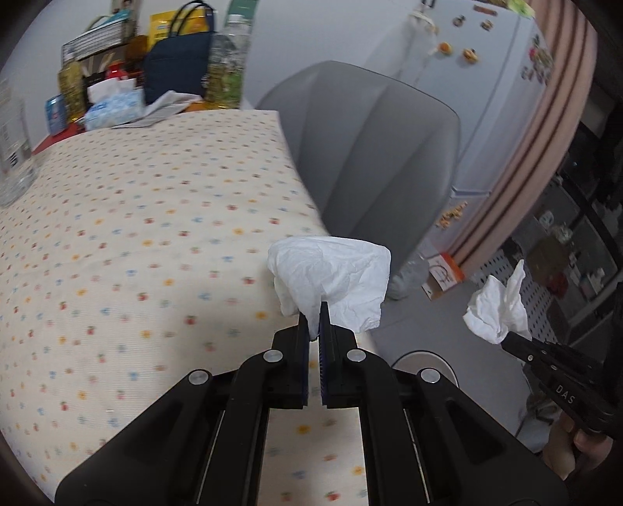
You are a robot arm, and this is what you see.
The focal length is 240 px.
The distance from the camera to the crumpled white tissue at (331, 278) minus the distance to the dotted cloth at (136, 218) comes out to -6 cm.
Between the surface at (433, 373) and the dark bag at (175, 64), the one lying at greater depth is the dark bag at (175, 64).
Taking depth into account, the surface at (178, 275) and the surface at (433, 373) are 18 cm apart.
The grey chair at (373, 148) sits 46 cm from the camera.
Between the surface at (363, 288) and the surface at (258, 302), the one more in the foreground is the surface at (363, 288).
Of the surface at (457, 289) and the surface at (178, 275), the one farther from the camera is the surface at (457, 289).
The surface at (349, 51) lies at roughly 74 cm from the camera.
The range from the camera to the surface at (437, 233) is 103 cm.
